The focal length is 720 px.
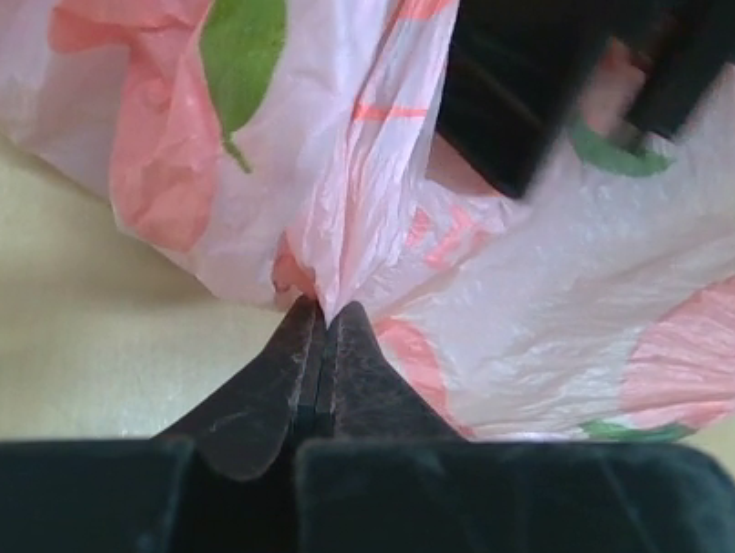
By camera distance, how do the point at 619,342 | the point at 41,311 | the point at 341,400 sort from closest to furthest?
the point at 341,400 → the point at 41,311 → the point at 619,342

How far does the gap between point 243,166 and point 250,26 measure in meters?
0.02

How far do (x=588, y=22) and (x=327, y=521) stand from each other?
0.13 metres

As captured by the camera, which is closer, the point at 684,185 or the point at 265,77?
the point at 265,77

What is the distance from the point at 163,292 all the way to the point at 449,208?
0.08 metres

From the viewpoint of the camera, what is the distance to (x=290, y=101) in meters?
0.12

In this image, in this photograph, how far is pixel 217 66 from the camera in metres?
0.12

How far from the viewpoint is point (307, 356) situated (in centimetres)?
10.8

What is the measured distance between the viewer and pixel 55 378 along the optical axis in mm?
186

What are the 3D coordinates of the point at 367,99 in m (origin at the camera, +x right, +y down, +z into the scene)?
(0.000, -0.031, 0.125)

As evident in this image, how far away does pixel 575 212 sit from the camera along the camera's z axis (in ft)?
0.70

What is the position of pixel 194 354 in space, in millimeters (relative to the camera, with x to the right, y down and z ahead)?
(-50, 22, 207)

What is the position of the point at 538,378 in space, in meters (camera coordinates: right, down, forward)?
(0.048, 0.028, 0.202)

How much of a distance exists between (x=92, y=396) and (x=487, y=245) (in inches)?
4.56

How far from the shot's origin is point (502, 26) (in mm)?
152

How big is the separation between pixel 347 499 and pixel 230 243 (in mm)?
104

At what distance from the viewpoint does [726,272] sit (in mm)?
215

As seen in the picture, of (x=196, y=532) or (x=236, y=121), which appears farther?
(x=236, y=121)

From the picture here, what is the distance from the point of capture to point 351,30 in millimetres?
116

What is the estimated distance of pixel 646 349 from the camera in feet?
0.67

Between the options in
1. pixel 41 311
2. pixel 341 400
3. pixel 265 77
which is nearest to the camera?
pixel 341 400

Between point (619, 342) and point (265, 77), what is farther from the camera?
point (619, 342)

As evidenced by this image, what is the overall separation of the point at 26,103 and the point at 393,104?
0.09 m
